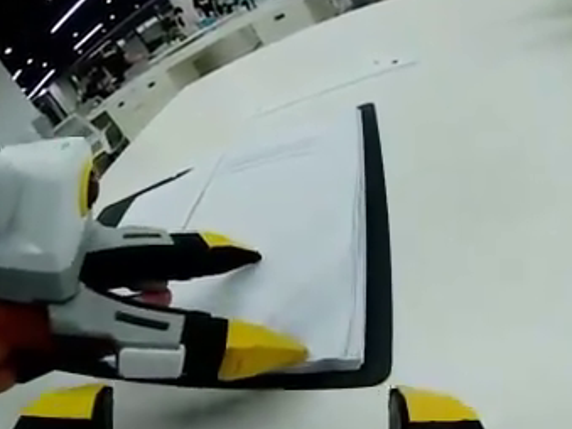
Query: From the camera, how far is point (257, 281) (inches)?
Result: about 9.7 inches
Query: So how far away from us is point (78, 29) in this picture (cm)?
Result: about 450.4 centimeters
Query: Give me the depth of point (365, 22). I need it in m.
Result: about 0.745 meters
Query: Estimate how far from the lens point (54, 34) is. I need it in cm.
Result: about 431.5 centimeters
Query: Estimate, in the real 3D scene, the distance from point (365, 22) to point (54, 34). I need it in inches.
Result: about 227.6 inches
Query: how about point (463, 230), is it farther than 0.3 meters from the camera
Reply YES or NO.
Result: NO
